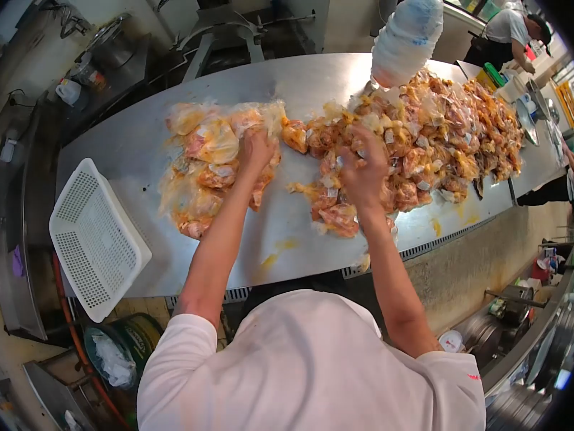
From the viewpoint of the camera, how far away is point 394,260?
339 mm

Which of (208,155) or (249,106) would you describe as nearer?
(208,155)

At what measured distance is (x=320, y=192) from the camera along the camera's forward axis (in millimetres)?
536

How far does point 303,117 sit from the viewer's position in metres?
0.593

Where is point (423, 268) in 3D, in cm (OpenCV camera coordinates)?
(99.7, 38.0, 135.0)

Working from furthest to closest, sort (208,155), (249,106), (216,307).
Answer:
1. (249,106)
2. (208,155)
3. (216,307)

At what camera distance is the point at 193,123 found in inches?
21.83

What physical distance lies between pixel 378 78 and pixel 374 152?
399mm

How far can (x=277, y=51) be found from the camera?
1392 millimetres

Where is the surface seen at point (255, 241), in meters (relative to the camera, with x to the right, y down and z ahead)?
(-0.083, 0.068, 0.581)

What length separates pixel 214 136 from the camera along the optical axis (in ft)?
1.801

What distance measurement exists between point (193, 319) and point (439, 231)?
2.289ft

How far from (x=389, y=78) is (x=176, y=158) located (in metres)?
0.671

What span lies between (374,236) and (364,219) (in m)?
0.034

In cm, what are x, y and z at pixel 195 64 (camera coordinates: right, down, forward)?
(-67.3, -115.3, 127.9)

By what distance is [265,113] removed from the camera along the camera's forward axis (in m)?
0.584

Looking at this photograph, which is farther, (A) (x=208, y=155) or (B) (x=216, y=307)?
(A) (x=208, y=155)

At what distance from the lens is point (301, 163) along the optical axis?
579 millimetres

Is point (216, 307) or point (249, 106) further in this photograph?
point (249, 106)

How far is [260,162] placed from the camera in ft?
1.502

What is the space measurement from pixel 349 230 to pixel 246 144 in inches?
12.67

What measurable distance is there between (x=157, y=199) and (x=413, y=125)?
0.733m

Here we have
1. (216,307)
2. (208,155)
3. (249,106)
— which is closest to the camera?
(216,307)
